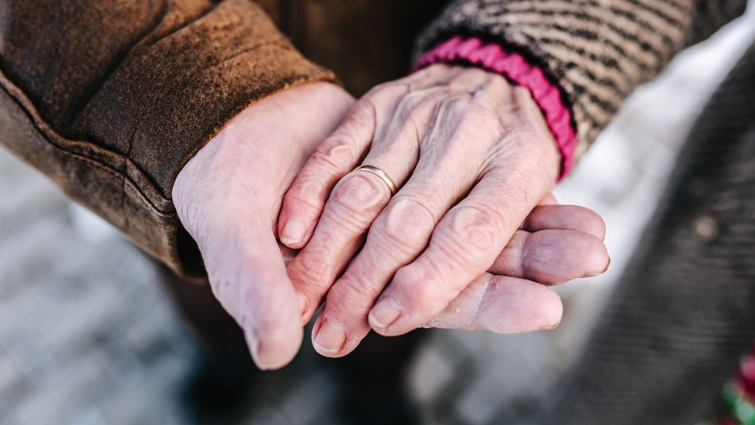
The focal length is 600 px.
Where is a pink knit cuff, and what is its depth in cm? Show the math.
Position in the image: (518, 76)
Endpoints: (452, 38), (575, 134)
Apparent size = sqrt((575 - 452)^2 + (134 - 38)^2) = 156 px
Actual size ≈ 6.8 cm
Depth = focal length * actual size / apparent size = 600 * 6.8 / 156 = 26.2 cm
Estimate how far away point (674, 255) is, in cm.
30.7
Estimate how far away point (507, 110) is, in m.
0.251
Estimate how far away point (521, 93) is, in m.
0.257
